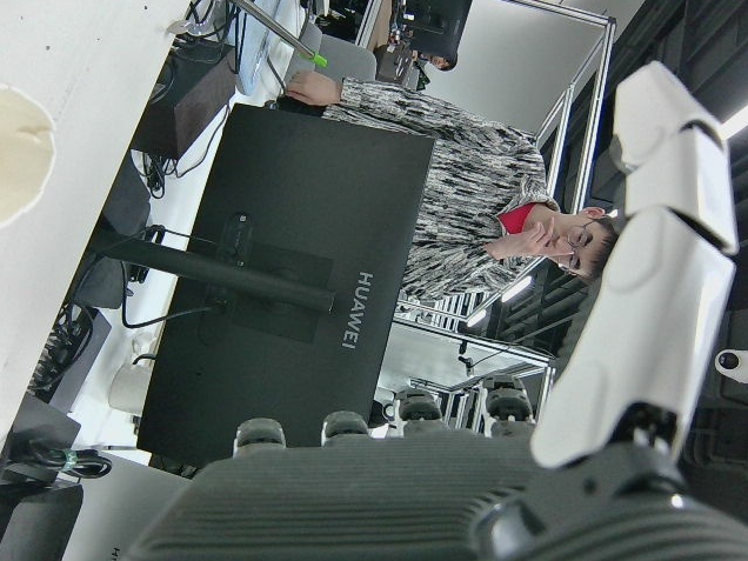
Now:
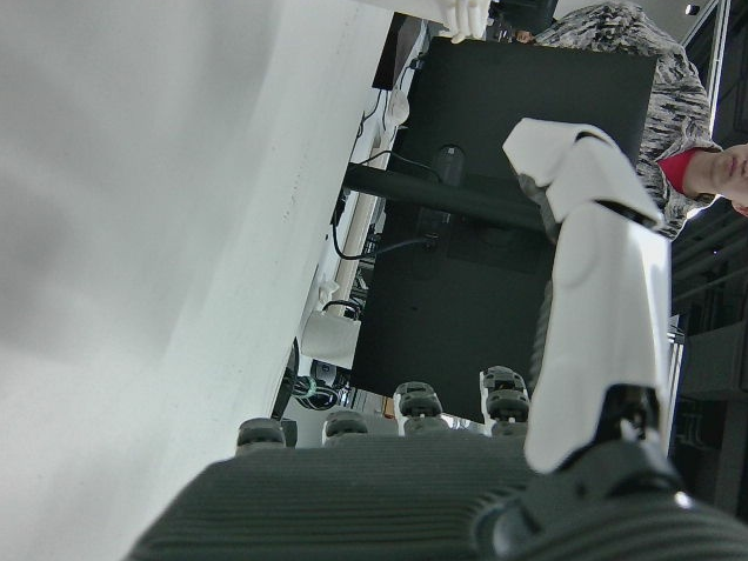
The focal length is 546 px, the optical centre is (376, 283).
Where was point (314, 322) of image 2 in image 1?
[123, 377]
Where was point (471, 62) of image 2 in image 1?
[267, 133]
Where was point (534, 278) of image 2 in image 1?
[311, 347]
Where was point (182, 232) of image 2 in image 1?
out of view
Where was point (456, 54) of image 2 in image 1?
[255, 123]
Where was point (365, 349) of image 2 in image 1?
[151, 412]
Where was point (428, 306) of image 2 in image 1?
[212, 371]
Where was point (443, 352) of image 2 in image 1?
[225, 416]
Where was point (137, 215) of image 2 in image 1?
out of view
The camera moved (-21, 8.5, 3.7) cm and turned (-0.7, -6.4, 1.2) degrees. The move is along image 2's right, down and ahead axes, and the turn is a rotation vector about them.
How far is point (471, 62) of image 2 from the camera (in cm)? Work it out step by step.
In image 1: (267, 133)
Lens distortion: small
Corrected for the turn = (267, 133) rotated by (0.7, 6.4, -1.2) degrees = (326, 130)
Shift in x = 326 - 471 = -145 px
Pixels from centre = 326 - 376 = -50 px
Depth = (focal length · move right - pixels from centre · move ahead) / shift = (546 · (-21) - (-50) · 3.7) / (-145) = (-11466 - (-185)) / (-145) = -11281 / (-145) = 77.8 cm
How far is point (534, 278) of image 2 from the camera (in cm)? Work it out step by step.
In image 1: (311, 347)
Lens distortion: small
Corrected for the turn = (311, 347) rotated by (0.7, 6.4, -1.2) degrees = (374, 341)
Shift in x = 374 - 534 = -160 px
Pixels from centre = 374 - 376 = -2 px
Depth = (focal length · move right - pixels from centre · move ahead) / shift = (546 · (-21) - (-2) · 3.7) / (-160) = (-11466 - (-7.4)) / (-160) = -11458.6 / (-160) = 71.6 cm
